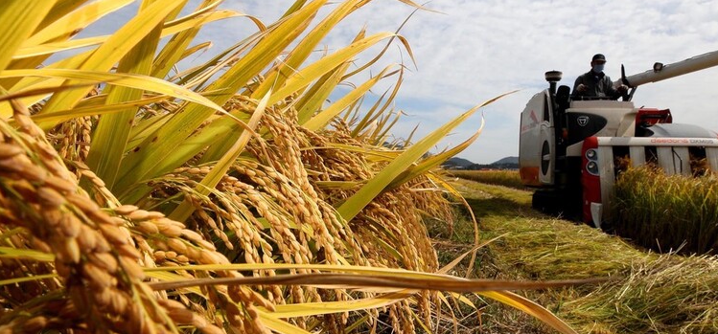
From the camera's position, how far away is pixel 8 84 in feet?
2.42

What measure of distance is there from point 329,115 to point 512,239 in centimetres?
572

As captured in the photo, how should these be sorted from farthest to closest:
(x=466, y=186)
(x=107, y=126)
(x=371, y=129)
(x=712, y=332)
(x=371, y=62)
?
(x=466, y=186) → (x=712, y=332) → (x=371, y=129) → (x=371, y=62) → (x=107, y=126)

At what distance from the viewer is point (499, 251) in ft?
20.8

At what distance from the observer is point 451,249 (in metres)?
4.76

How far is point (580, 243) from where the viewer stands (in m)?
6.50

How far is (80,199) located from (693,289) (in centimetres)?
501

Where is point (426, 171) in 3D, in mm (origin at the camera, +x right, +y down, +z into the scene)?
(204, 15, 1655)

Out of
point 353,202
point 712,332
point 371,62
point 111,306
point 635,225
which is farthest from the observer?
point 635,225

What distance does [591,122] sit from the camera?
31.2 feet

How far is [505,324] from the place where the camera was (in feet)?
9.63

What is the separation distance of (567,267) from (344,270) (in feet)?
17.9

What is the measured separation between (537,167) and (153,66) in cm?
981

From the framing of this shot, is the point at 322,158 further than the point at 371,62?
No

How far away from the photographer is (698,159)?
8811 millimetres

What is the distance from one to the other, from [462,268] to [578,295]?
45.0 inches

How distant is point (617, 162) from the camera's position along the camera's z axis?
8.71m

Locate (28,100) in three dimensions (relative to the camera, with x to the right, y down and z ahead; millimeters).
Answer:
(-496, -99, 766)

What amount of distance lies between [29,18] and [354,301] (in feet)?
2.21

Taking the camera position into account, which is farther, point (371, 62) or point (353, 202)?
point (371, 62)

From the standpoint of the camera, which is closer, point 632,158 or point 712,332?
point 712,332

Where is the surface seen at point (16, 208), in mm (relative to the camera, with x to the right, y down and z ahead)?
(-248, 30, 370)

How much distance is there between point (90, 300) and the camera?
37 cm
